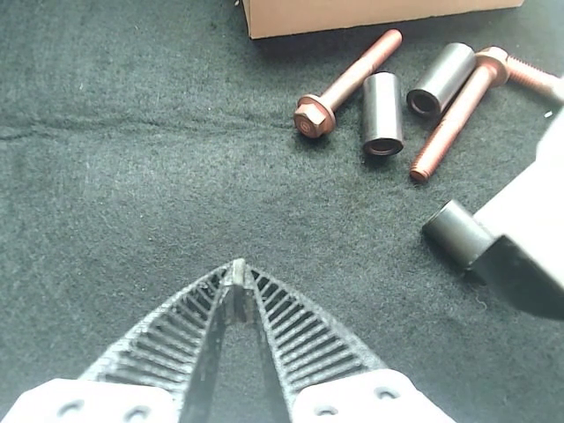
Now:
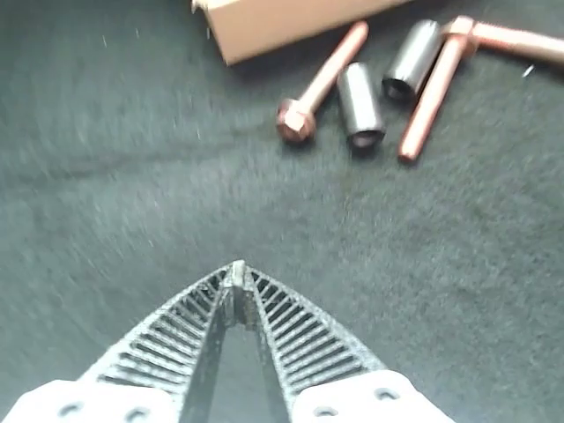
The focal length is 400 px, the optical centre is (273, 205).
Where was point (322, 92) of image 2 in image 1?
[346, 92]
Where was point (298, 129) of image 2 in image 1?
[317, 125]
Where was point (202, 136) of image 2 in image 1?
[213, 111]
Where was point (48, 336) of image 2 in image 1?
[9, 294]
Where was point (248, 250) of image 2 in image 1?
[243, 242]
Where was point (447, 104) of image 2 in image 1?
[466, 130]
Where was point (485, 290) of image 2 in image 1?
[471, 323]
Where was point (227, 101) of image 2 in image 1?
[246, 80]
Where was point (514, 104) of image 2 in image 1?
[530, 144]
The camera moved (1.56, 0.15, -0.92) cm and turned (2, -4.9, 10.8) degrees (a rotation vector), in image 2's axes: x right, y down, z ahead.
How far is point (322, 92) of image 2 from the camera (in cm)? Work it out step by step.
Same point in image 1: (346, 92)
Lens distortion: small
With the camera's turn undone = (346, 92) rotated by (-2, 4.9, -10.8) degrees = (359, 90)
Parallax in x = 359 - 322 = 37 px
Pixels from centre = 359 - 273 = 86 px
Depth = (focal length * move right - pixels from centre * move ahead) / parallax = (400 * 1.56 - 86 * (-0.92)) / 37 = (624 - (-79.12)) / 37 = 703.12 / 37 = 19.0 cm
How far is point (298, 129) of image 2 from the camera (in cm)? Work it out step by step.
Same point in image 1: (317, 125)
Lens distortion: small
With the camera's turn undone = (317, 125) rotated by (-2, 4.9, -10.8) degrees = (337, 128)
Parallax in x = 337 - 298 = 39 px
Pixels from centre = 337 - 273 = 64 px
Depth = (focal length * move right - pixels from centre * move ahead) / parallax = (400 * 1.56 - 64 * (-0.92)) / 39 = (624 - (-58.88)) / 39 = 682.88 / 39 = 17.5 cm
